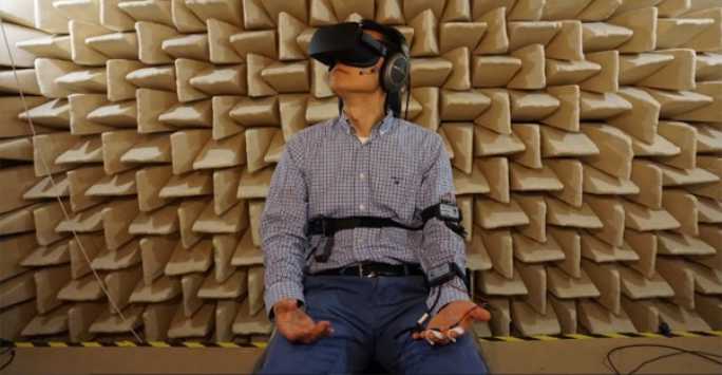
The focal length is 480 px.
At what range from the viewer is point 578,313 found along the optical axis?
7.02ft

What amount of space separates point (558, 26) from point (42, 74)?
85.3 inches

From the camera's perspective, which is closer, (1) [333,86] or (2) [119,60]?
(1) [333,86]

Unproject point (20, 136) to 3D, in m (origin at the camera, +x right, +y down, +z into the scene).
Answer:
(-1.54, -0.23, 2.20)

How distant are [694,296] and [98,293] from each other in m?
2.64

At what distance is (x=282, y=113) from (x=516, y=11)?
1015 mm

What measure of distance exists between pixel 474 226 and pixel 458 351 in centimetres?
98

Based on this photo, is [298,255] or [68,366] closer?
[298,255]

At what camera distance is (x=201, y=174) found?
6.79ft

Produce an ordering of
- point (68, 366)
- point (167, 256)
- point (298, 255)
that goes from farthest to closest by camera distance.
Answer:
point (167, 256) → point (68, 366) → point (298, 255)

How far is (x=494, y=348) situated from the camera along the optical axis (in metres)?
1.85

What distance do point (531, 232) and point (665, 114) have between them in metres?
0.76

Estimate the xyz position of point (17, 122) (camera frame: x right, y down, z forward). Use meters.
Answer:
(-1.52, -0.29, 2.14)

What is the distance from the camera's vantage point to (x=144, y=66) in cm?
209

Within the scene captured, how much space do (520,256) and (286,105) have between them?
1.14m

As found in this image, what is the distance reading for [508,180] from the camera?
77.7 inches

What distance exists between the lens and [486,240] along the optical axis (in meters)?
2.07

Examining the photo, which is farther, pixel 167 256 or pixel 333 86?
pixel 167 256

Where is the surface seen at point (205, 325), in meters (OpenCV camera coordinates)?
(-0.69, 0.61, 2.13)

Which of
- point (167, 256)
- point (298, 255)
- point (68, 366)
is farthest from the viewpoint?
point (167, 256)

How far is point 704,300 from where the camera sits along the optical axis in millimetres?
2148

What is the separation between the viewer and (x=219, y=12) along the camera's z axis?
1.94 m

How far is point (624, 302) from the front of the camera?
2.16 m
